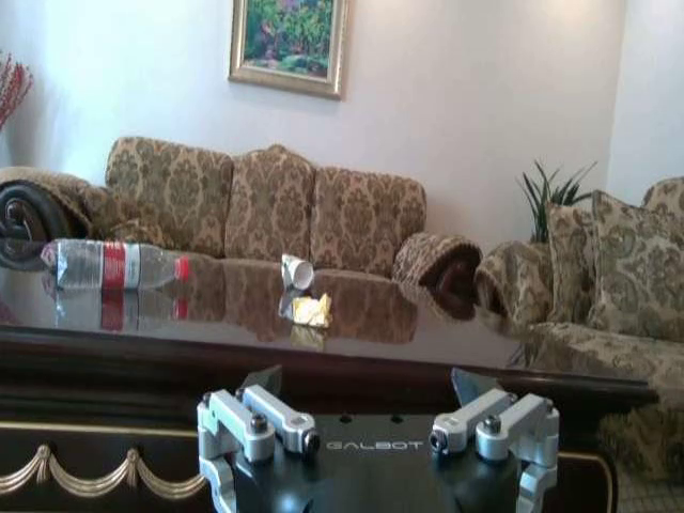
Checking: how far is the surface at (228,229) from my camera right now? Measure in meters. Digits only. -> 2.235
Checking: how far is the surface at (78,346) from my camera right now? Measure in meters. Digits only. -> 0.429
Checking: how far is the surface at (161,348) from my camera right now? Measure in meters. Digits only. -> 0.444
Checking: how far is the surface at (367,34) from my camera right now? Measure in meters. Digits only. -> 2.604
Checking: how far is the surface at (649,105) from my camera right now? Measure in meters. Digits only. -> 2.497
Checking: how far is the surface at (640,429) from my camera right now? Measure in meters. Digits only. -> 0.887
